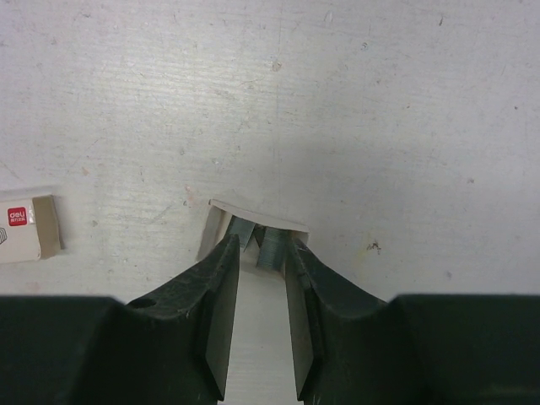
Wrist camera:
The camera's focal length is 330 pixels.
1. How far do the arm's fingertips sit from the small open sleeve located at (253, 216) (centimetres)?
around 2.5 centimetres
2. How far in front of the tool tip does the staple box located at (25, 228) sit along the tool axis, ignoring sideways offset (centimetres)?
around 0.8 centimetres
3. to reach the staple box located at (25, 228) do the jaws go right?
no
